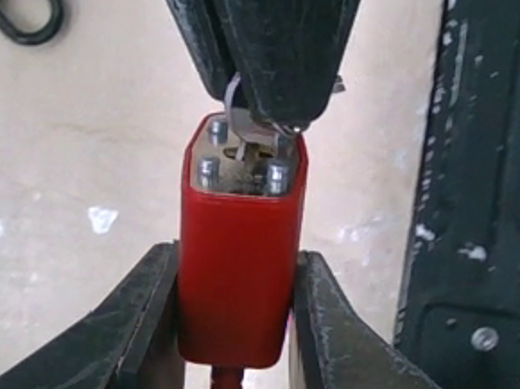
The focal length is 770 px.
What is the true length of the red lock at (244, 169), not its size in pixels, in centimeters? I'd guess 3.5 cm.
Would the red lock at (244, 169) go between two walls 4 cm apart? yes
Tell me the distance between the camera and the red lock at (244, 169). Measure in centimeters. Around 11.4 cm.
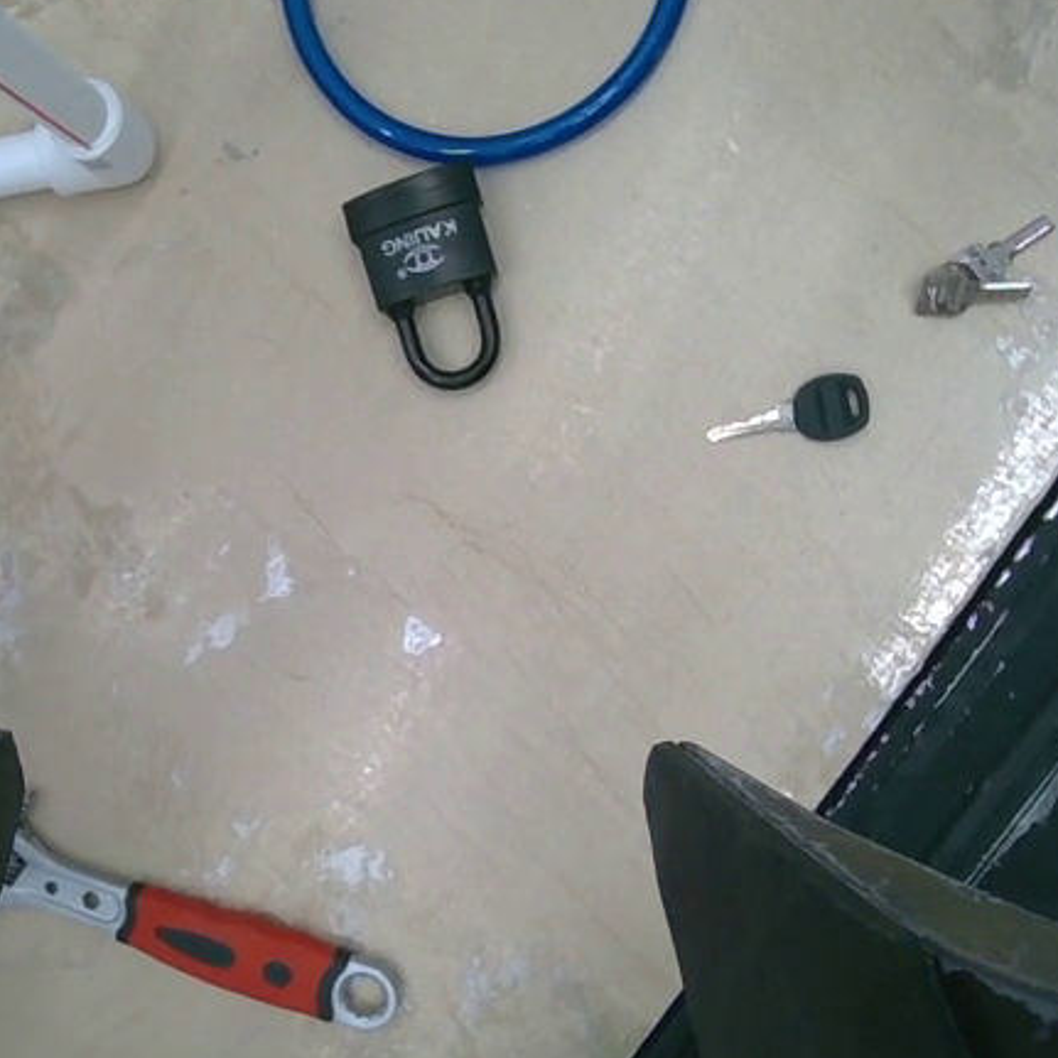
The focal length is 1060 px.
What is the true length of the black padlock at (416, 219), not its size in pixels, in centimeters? I'd guess 8.7 cm.
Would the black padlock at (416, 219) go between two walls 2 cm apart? no
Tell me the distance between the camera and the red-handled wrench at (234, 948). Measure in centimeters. Around 47.7 cm.
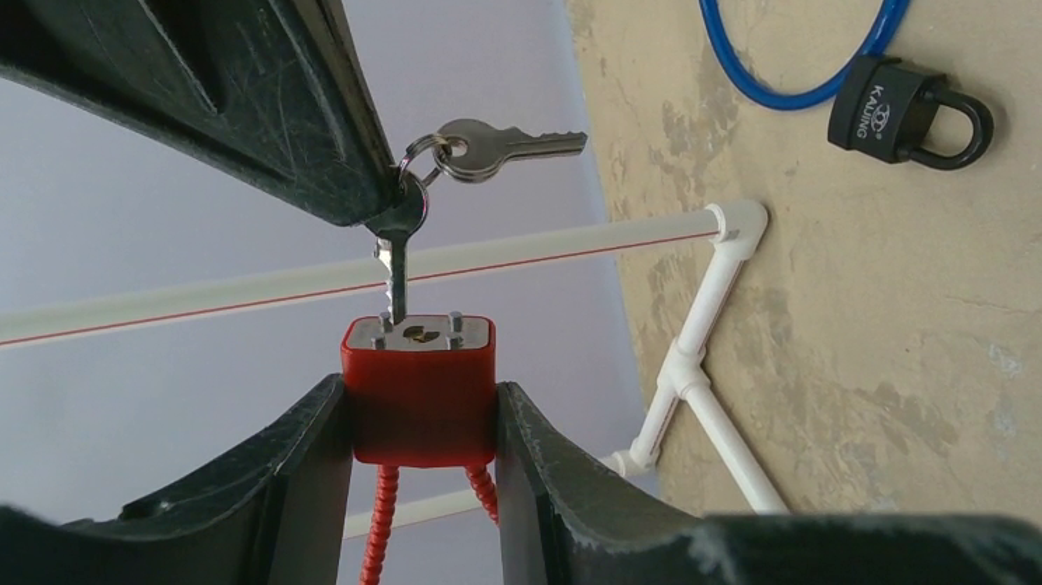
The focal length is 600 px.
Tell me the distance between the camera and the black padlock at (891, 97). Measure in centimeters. Around 34.8 cm.
